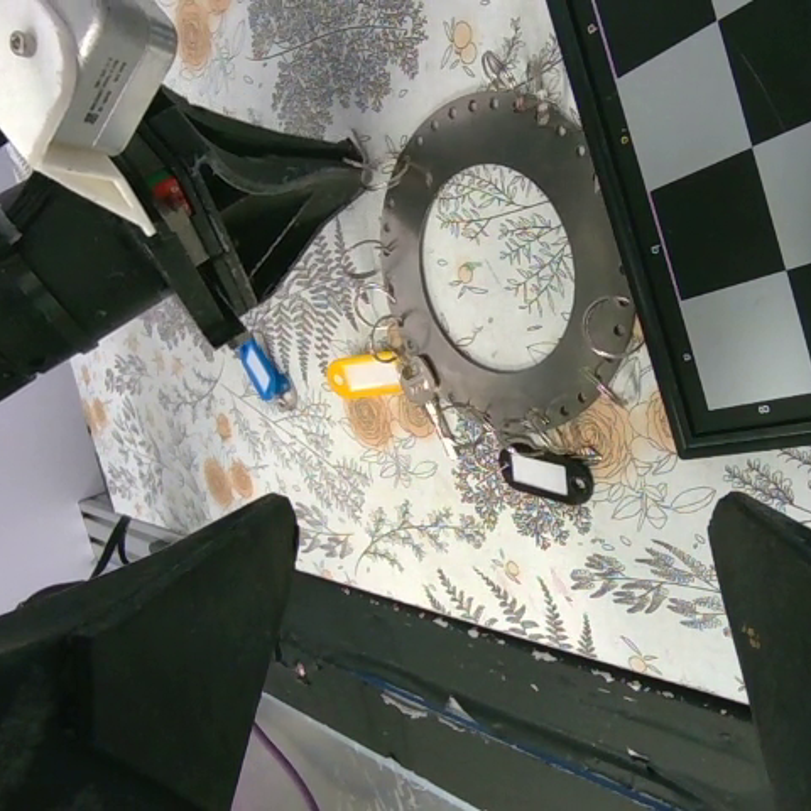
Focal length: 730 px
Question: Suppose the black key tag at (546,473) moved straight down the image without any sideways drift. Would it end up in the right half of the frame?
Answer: yes

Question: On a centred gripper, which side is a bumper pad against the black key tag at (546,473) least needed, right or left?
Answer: left

